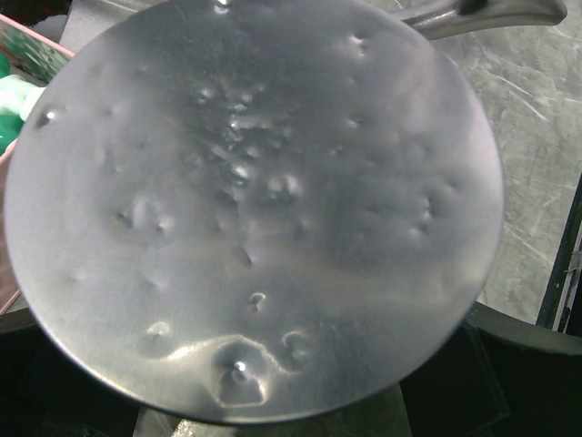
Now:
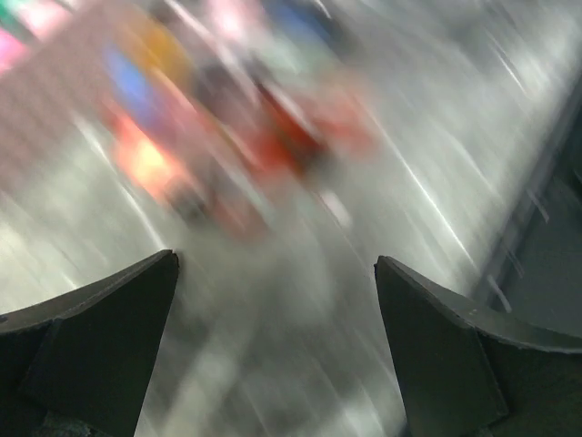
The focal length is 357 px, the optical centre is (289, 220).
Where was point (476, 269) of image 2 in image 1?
hidden
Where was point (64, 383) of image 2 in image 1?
on the gripper
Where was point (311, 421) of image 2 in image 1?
out of view
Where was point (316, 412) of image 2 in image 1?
out of view
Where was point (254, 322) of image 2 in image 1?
out of view
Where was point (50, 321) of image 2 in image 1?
on the gripper
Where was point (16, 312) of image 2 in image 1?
on the gripper
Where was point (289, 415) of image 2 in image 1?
out of view
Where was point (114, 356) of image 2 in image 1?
on the gripper
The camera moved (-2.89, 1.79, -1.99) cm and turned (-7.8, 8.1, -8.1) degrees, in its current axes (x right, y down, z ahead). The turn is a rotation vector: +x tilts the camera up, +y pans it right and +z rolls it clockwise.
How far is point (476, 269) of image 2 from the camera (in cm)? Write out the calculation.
Match in image 1: hidden, so can't triangulate
Estimated depth ≈ 18.0 cm
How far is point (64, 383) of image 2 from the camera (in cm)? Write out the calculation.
Match in image 1: it moves with the camera, so can't triangulate
Estimated depth ≈ 7.6 cm
